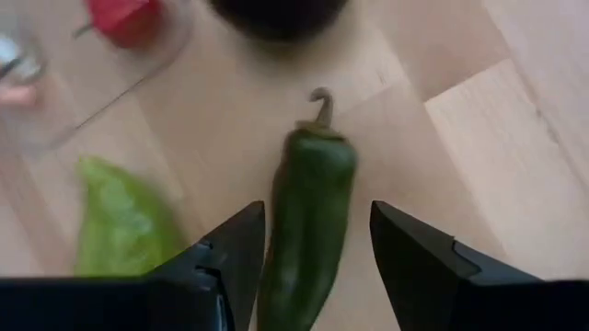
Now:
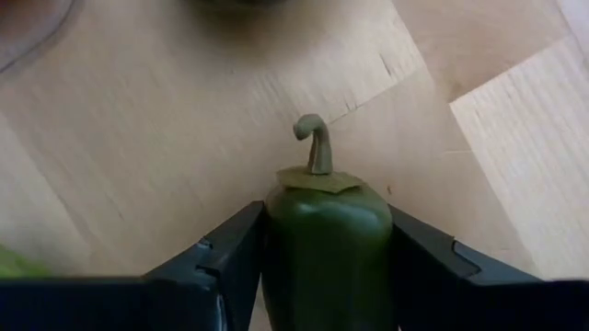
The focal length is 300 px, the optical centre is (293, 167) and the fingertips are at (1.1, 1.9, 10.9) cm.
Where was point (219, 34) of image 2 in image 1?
[273, 62]
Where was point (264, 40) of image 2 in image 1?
[302, 63]
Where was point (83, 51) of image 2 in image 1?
[187, 71]
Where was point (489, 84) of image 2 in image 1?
[451, 90]
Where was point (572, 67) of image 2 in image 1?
[511, 82]
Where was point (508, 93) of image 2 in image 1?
[465, 98]
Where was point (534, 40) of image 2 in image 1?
[483, 60]
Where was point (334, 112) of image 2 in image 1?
[345, 107]
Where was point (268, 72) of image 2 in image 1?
[303, 83]
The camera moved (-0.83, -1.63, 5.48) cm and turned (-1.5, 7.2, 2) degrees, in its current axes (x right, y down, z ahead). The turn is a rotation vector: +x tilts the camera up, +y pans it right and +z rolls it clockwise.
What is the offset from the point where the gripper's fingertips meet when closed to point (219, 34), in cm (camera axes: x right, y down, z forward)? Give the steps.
Match in image 1: (273, 62)
Lens distortion: small, but the point shifts too little to triangulate reliably
Depth by eye ≈ 10.3 cm
Right of the camera = (x - centre x) · depth / focal length = (219 - 293) · 10.3 / 300 = -2.5 cm
Down from the camera = (y - centre y) · depth / focal length = (34 - 167) · 10.3 / 300 = -4.6 cm
From the fingertips = (right, down, depth) - fingertips = (-2.5, -4.6, 10.3) - (1.1, 1.9, 10.9) = (-3.6, -6.5, -0.6) cm
Between the fingers? no
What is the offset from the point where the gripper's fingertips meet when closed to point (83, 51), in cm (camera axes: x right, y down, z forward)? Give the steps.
Match in image 1: (187, 71)
Lens distortion: small
Corrected for the turn = (187, 71) rotated by (1.5, -7.2, -2) degrees = (137, 61)
Parallax in x = 137 - 83 = 54 px
Pixels from centre = 137 - 293 = -156 px
Depth = (focal length · move right - pixels from centre · move ahead) / parallax = (300 · (-0.83) - (-156) · 5.48) / 54 = (-249 - (-854.88)) / 54 = 605.88 / 54 = 11.2 cm
Right of the camera ≈ -8.0 cm
Down from the camera ≈ -4.4 cm
From the fingertips = (right, down, depth) - fingertips = (-8.0, -4.4, 11.2) - (1.1, 1.9, 10.9) = (-9.1, -6.3, 0.3) cm
Between the fingers? no
